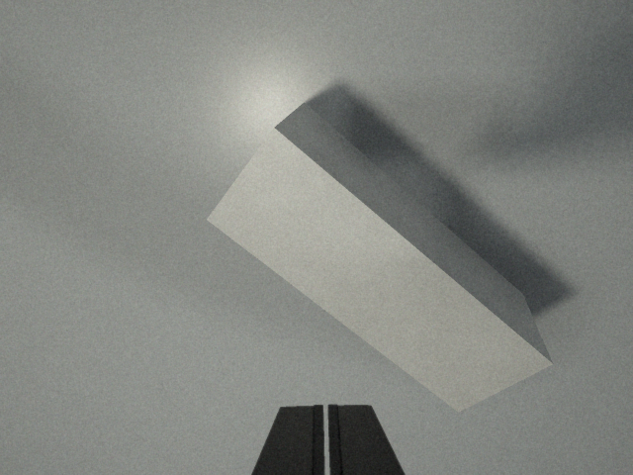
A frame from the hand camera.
> I want to know how far the block seen at 380,262 is from the camera.
A) 304 millimetres B) 149 millimetres C) 73 millimetres
B) 149 millimetres
> Estimate the distance from the camera to point 197,405.
A) 595 millimetres B) 295 millimetres C) 419 millimetres D) 208 millimetres
B) 295 millimetres
> Point 117,166 further away than point 515,99?
A) Yes B) No
A) Yes
> distance from camera to point 192,36?
A) 76 millimetres B) 166 millimetres C) 363 millimetres
B) 166 millimetres
> What depth would a depth sensor at the camera report for point 267,36?
A) 76 millimetres B) 161 millimetres
B) 161 millimetres
> i need the depth for point 476,224
A) 183 millimetres B) 385 millimetres
A) 183 millimetres
> Is point 174,46 more distant from the camera than 300 millimetres?
A) No B) Yes
A) No
